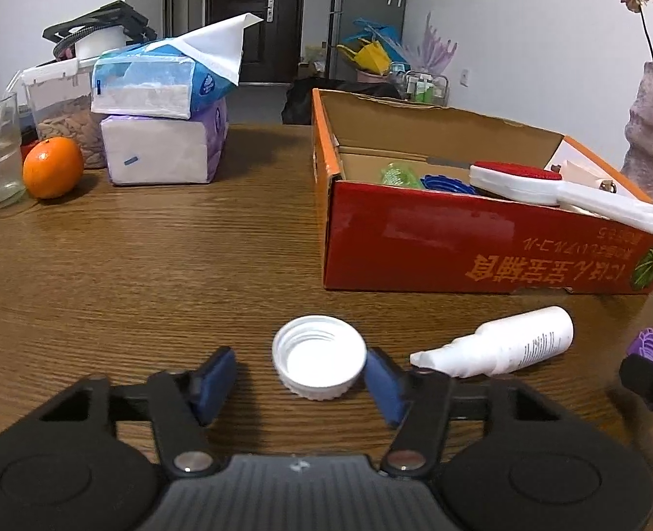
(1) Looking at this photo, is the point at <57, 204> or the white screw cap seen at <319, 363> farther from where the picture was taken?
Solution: The point at <57, 204>.
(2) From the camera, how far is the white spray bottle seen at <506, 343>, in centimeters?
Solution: Around 15.8 centimeters.
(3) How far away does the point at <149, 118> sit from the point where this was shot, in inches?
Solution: Around 10.1 inches.
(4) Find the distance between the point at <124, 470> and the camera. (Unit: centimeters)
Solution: Around 5.0 centimeters.
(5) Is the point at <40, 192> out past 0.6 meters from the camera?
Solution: No.
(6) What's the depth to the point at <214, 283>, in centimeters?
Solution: Around 20.8 centimeters.
